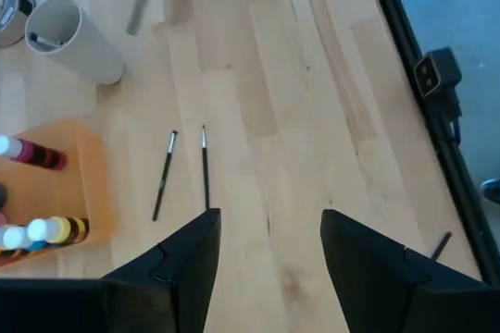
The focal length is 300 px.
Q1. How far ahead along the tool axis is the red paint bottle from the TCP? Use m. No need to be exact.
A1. 0.30 metres

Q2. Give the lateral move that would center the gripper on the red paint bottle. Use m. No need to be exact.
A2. left 0.32 metres

